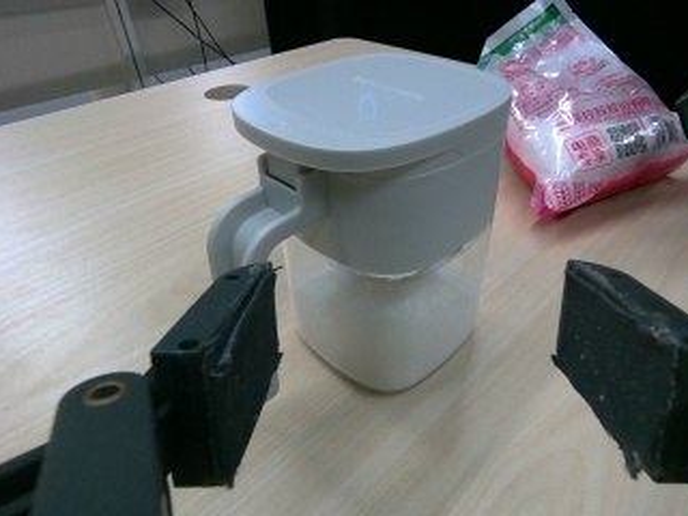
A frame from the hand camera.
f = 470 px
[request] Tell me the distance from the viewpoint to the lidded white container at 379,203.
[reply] About 13.3 cm
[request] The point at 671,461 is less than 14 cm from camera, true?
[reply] Yes
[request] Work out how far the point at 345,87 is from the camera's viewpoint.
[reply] About 15.4 cm
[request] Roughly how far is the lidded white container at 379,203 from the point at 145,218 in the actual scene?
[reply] About 22.5 cm
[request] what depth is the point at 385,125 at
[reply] About 12.9 cm
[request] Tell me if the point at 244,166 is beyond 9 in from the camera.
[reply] Yes
